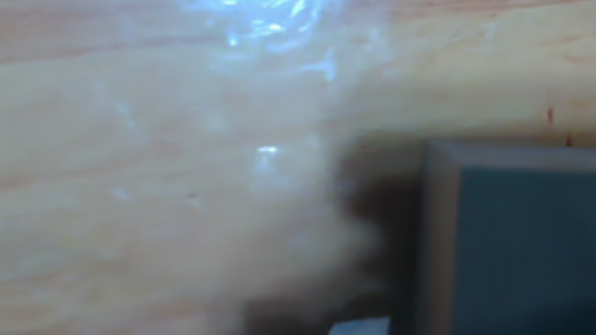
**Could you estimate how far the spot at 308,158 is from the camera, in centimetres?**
27.7 centimetres

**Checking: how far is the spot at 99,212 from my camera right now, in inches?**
11.0 inches

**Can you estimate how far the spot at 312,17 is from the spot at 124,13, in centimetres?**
5.3 centimetres

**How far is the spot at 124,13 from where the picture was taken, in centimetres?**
27.2 centimetres

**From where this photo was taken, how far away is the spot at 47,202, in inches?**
11.0 inches

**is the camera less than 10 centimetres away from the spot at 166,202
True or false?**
false

